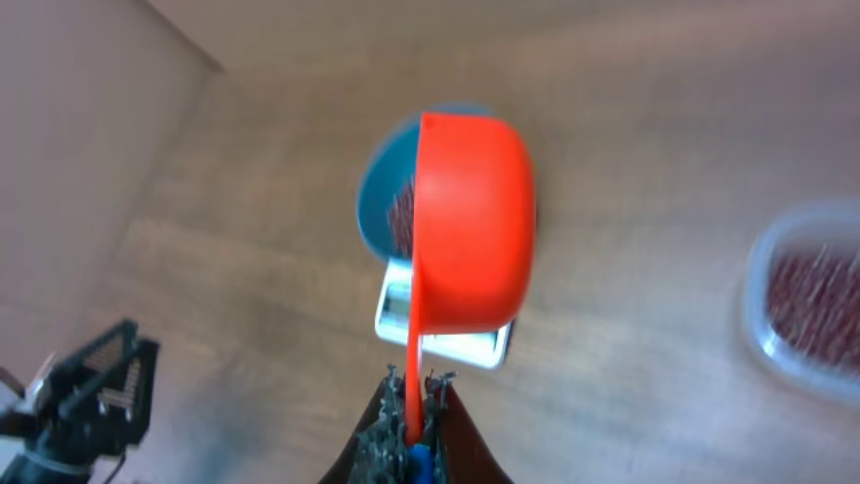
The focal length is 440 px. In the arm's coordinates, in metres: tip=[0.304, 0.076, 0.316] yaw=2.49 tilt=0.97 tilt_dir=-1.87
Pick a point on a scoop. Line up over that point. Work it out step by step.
Scoop: at (473, 246)
Where the gripper would land: (605, 440)
Gap right in the image ≈ 0.019 m (measured parallel to the ground, though from here the point appears left of the landing spot)
Gap up in the image ≈ 0.027 m
Image right, in the arm's axes = (cos(yaw), sin(yaw)) = (cos(2.49), sin(2.49)) = (-0.795, 0.606)
Image up, in the arm's axes = (-sin(yaw), cos(yaw)) = (-0.606, -0.795)
Move = gap right · image right + gap up · image up = 0.019 · (-0.795, 0.606) + 0.027 · (-0.606, -0.795) = (-0.031, -0.010) m
Goal = tip + move = (0.304, 0.076) + (-0.031, -0.010) = (0.273, 0.066) m
Distance to move = √((-0.031)² + (-0.010)²) = 0.033 m
Lined up to begin with (within 0.02 m)? 0.033 ≥ 0.02, so no
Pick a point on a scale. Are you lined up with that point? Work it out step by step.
Scale: at (476, 348)
Where the gripper would land: (605, 440)
Gap right in the image ≈ -0.104 m
Gap up in the image ≈ 0.082 m
Image right, in the arm's axes = (cos(yaw), sin(yaw)) = (cos(2.49), sin(2.49)) = (-0.795, 0.606)
Image up, in the arm's axes = (-sin(yaw), cos(yaw)) = (-0.606, -0.795)
Move = gap right · image right + gap up · image up = -0.104 · (-0.795, 0.606) + 0.082 · (-0.606, -0.795) = (0.033, -0.128) m
Goal = tip + move = (0.304, 0.076) + (0.033, -0.128) = (0.337, -0.052) m
Distance to move = √(0.033² + (-0.128)²) = 0.132 m
Lined up (within 0.02 m)? 0.132 ≥ 0.02, so no
